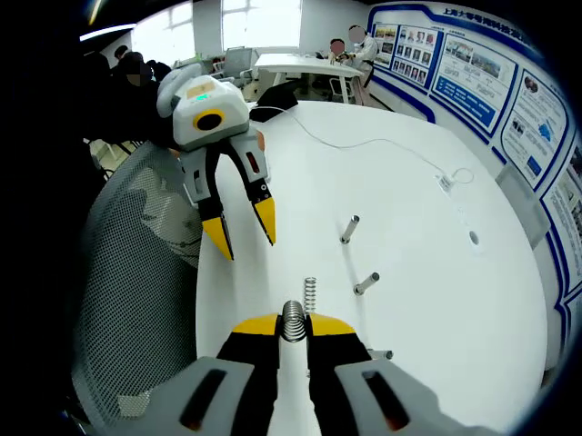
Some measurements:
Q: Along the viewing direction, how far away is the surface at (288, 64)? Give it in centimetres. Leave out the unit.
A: 142.7
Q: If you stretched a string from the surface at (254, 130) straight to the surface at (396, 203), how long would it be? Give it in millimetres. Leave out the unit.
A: 313
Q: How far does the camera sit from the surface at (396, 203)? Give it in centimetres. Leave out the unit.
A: 35.8
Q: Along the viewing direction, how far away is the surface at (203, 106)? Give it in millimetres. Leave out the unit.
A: 120
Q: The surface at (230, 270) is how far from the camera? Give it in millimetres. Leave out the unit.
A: 262
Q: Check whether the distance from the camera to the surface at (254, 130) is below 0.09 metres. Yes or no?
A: No
